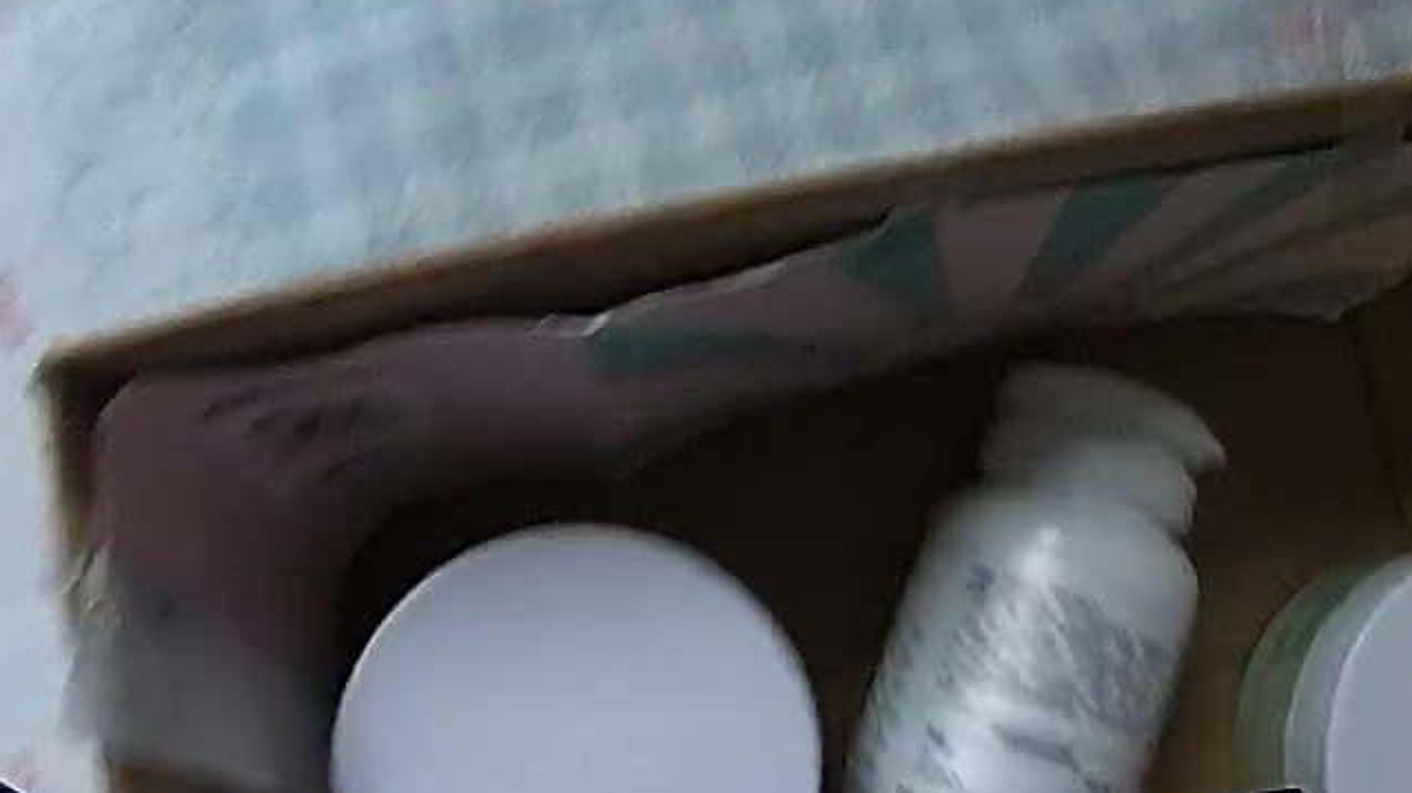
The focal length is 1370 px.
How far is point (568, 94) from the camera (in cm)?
25.9
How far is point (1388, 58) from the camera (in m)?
0.263
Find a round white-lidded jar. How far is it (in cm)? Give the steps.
Pixel: (575, 736)
Edge pixels: (331, 767), (821, 767)
Size in the image = 821 − 331 = 490 px
True size ≈ 6.9 cm
Depth = focal length × true size / size in the image = 1370 × 6.9 / 490 = 19.3 cm
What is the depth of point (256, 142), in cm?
25.7
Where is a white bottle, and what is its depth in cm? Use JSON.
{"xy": [1042, 625], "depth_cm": 20.2}
